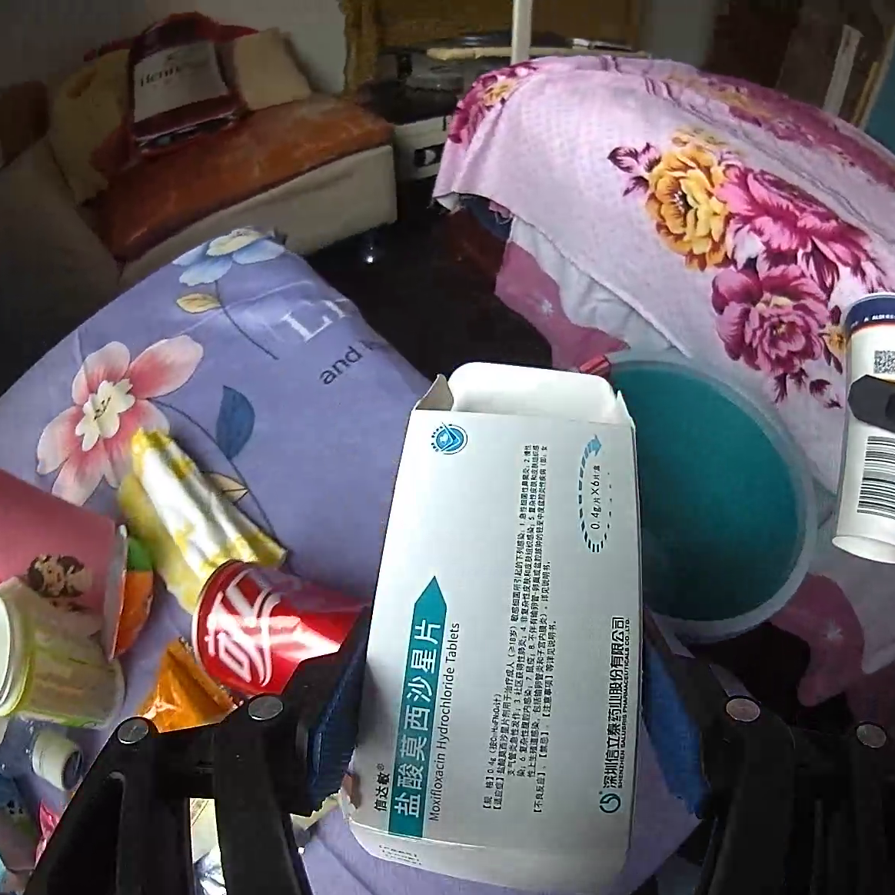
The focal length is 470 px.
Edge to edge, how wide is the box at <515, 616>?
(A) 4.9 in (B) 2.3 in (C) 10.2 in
(B) 2.3 in
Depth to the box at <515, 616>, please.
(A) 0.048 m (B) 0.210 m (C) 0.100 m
(C) 0.100 m
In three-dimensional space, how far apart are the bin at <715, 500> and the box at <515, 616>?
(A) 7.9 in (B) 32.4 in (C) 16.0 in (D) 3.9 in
(C) 16.0 in
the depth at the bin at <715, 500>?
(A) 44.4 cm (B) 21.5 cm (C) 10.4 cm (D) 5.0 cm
(A) 44.4 cm
